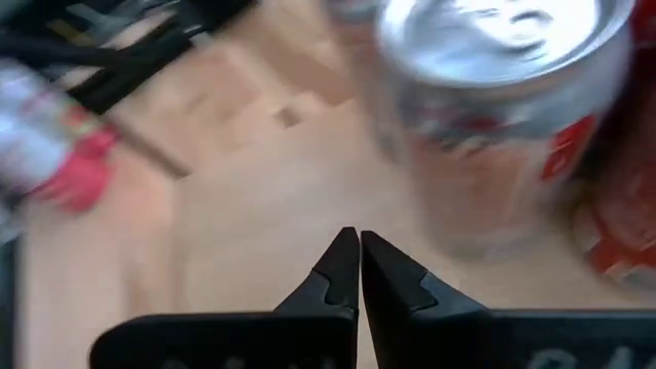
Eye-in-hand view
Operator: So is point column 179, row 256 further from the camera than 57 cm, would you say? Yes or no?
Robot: No
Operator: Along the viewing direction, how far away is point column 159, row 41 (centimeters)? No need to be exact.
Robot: 45 cm.
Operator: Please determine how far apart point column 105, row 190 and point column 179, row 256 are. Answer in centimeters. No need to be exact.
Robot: About 20 cm apart.
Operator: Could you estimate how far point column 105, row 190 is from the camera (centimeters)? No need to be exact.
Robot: Estimated at 37 cm.
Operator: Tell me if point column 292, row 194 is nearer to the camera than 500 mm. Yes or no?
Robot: Yes
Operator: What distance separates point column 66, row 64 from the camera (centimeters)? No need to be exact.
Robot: Maybe 40 cm.
